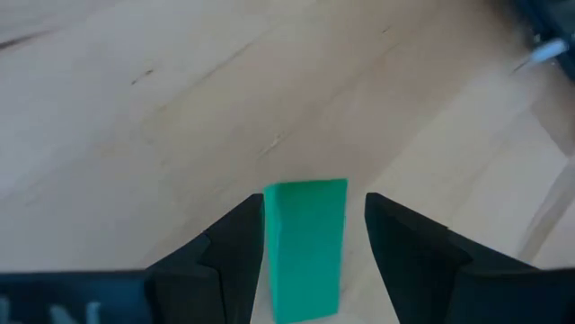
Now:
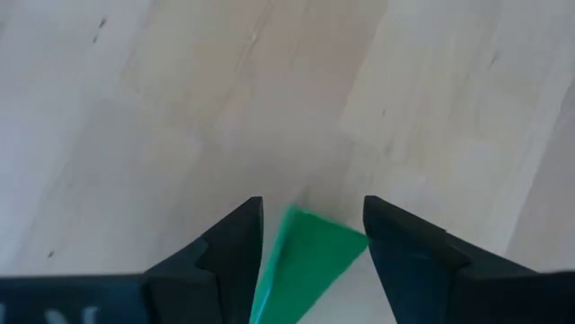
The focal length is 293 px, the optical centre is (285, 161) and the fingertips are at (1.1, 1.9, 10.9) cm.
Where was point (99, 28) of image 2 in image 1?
[145, 75]
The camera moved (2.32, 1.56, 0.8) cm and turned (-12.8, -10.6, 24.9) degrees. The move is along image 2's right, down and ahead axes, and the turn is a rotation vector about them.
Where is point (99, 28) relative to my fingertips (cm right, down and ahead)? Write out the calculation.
In image 1: (145, 75)
Lens distortion: small
With the camera's turn undone = (145, 75) rotated by (12.8, 10.6, -24.9) degrees = (163, 68)
Parallax in x = 163 − 99 = 64 px
Pixels from centre = 163 − 285 = -122 px
Depth = (focal length × move right − pixels from centre × move ahead) ÷ parallax = (293 × 2.32 − (-122) × 0.8) ÷ 64 = (679.76 − (-97.6)) ÷ 64 = 777.36 ÷ 64 = 12.1 cm
Right of the camera ≈ -7.8 cm
Down from the camera ≈ -5.6 cm
From the fingertips = (right, down, depth) − fingertips = (-7.8, -5.6, 12.1) − (1.1, 1.9, 10.9) = (-8.9, -7.5, 1.2) cm
Between the fingers? no
